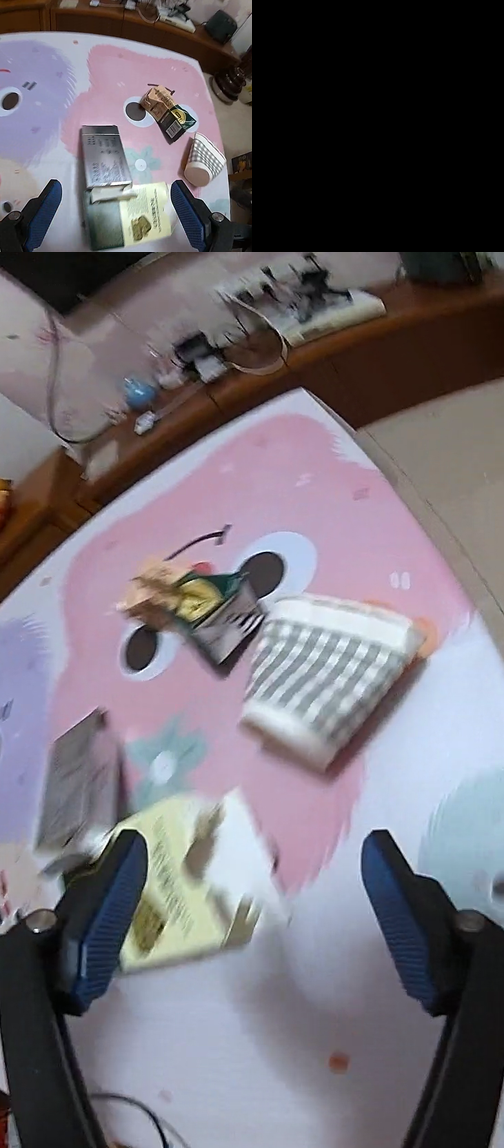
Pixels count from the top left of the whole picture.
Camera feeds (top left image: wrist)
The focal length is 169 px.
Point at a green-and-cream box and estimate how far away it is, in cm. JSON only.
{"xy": [131, 220], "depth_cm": 21.5}
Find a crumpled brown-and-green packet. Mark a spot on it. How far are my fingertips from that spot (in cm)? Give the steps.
Where the fingertips would meet: pixel (113, 181), depth: about 13.1 cm
Crumpled brown-and-green packet: pixel (166, 112), depth: about 29.3 cm
Forward = object depth - fingertip depth = 29.3 - 13.1 = 16.2 cm
Right of the fingertips: about 9.6 cm
Down from the fingertips: about -8.1 cm
Total distance = sqrt(forward^2 + right^2 + down^2) = sqrt(16.2^2 + 9.6^2 + (-8.1)^2) = 20.5 cm
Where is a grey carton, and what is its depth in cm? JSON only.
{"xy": [105, 157], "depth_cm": 24.1}
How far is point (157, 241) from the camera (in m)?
0.24
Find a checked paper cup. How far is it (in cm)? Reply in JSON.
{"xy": [203, 161], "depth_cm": 25.7}
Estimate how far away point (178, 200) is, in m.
0.10
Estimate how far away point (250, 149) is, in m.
1.26
